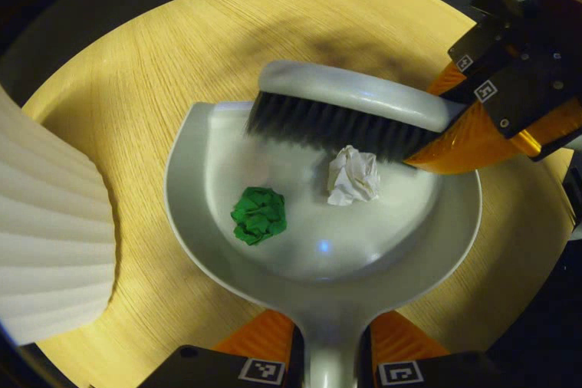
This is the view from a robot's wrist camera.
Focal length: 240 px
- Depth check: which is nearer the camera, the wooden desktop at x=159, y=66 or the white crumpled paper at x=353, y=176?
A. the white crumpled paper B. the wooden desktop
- A
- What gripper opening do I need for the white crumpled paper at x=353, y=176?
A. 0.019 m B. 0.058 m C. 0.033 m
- C
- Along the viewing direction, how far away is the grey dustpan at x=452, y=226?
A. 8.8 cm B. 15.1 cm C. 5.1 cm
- B
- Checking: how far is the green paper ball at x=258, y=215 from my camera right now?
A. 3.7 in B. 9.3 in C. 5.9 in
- C
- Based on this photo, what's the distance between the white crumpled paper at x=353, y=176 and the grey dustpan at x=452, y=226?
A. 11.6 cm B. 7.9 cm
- B
